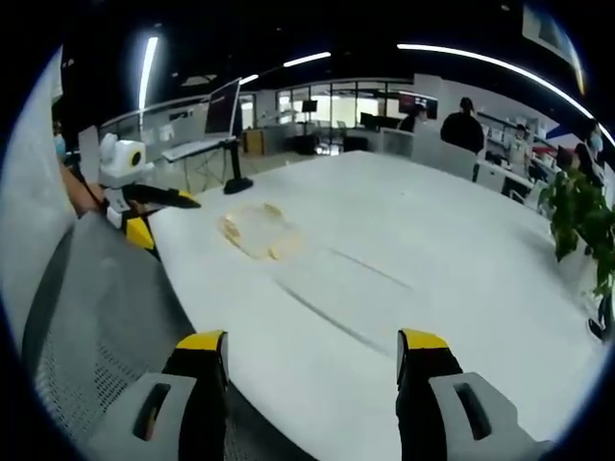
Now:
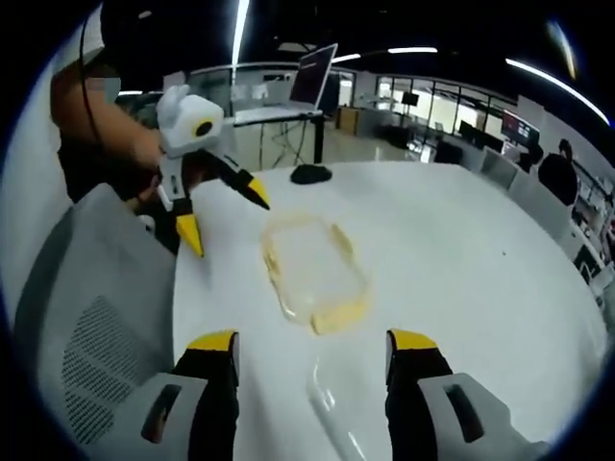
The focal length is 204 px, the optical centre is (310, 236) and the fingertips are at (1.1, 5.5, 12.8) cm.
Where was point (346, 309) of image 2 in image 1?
[288, 242]
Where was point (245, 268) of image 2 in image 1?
[213, 244]
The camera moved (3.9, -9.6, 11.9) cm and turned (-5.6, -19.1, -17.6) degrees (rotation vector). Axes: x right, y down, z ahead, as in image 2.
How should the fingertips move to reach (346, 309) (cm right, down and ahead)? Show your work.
In image 1: (288, 242)
Lens distortion: small
Without the rotation = (288, 242) rotated by (5.6, 19.1, 17.6) degrees = (358, 226)
Shift in y = 226 - 309 = -83 px
Pixels from centre = 226 - 236 = -10 px
Depth = (focal length * move down - pixels from centre * move ahead) / shift = (204 * (-9.6) - (-10) * 11.9) / (-83) = (-1958.4 - (-119)) / (-83) = -1839.4 / (-83) = 22.2 cm
Right of the camera ≈ 4.2 cm
Down from the camera ≈ 8.3 cm
Offset = (right, down, depth) - fingertips = (4.2, 8.3, 22.2) - (1.1, 5.5, 12.8) = (3.1, 2.8, 9.4) cm
Would closing now pinch that exact spot? no
